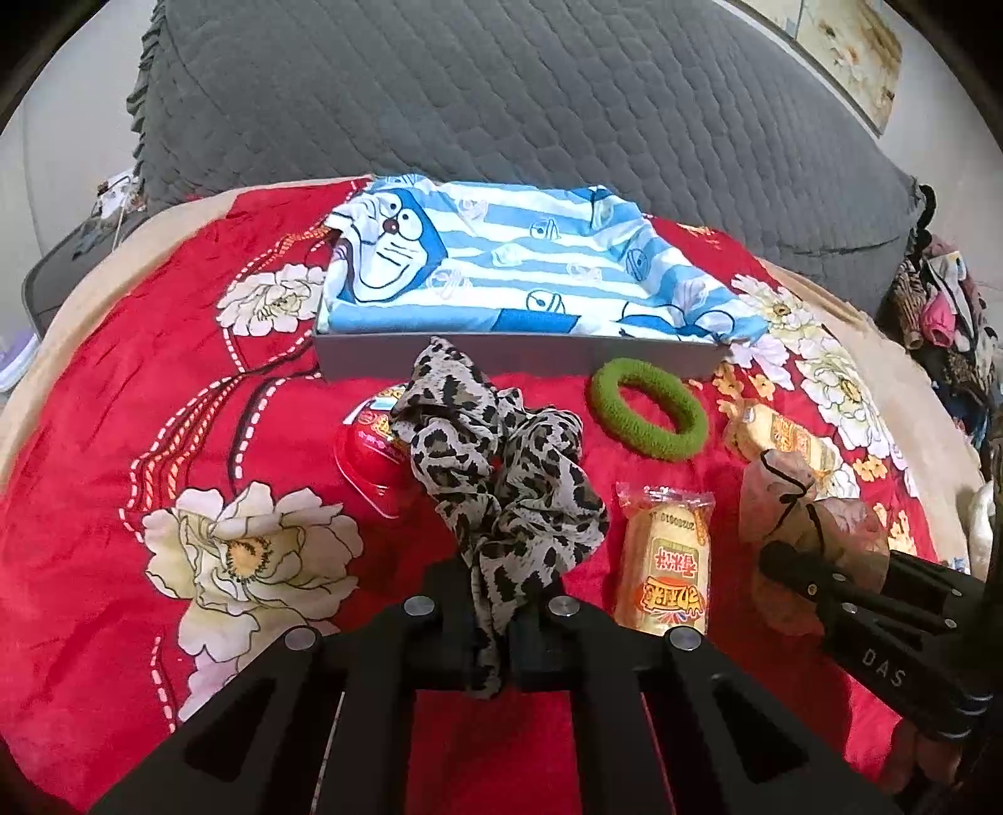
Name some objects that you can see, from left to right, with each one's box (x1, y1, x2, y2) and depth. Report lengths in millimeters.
- gray box: [314, 326, 728, 381]; 217 mm
- blue striped cloth: [318, 175, 767, 343]; 328 mm
- green fuzzy ring: [590, 358, 708, 461]; 222 mm
- packaged rice cracker: [614, 482, 714, 636]; 145 mm

